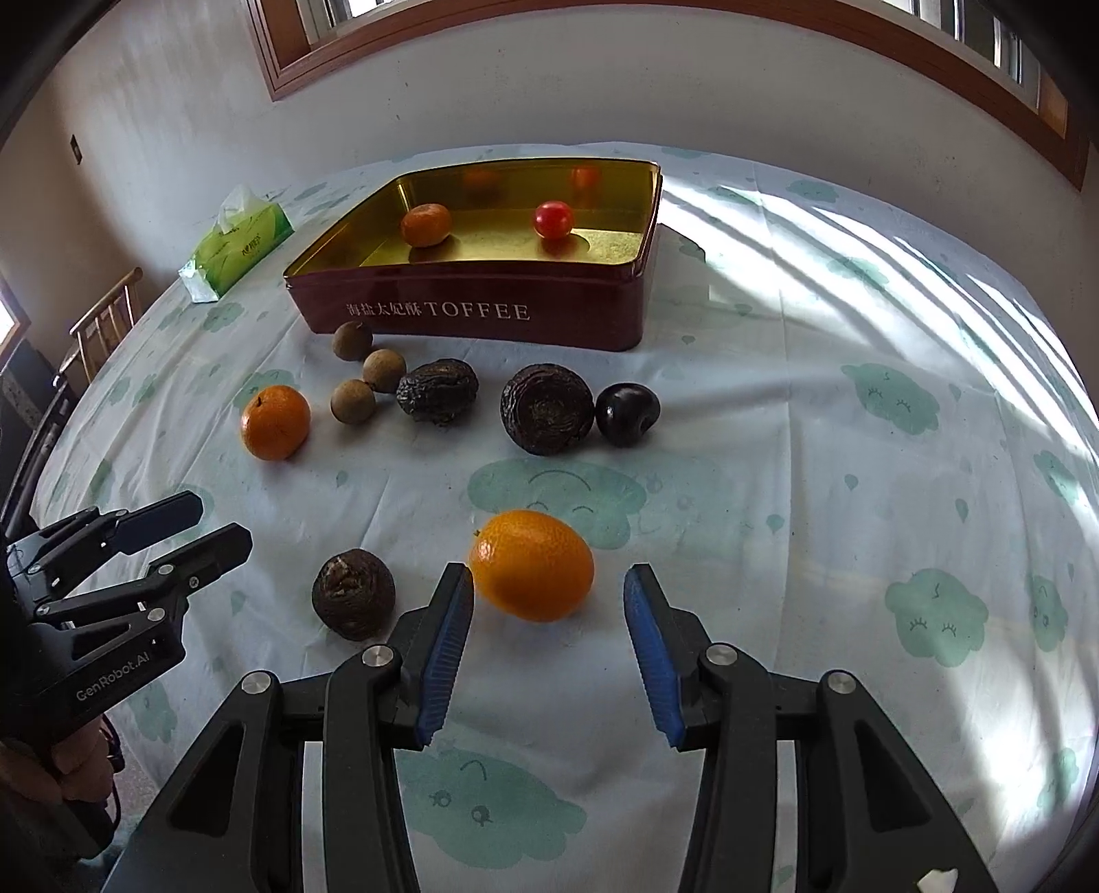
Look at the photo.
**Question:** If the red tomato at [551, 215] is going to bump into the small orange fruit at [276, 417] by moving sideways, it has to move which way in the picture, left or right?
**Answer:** left

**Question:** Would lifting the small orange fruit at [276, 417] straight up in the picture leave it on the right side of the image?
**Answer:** no

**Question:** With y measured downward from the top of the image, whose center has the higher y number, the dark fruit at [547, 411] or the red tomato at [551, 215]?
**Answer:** the dark fruit

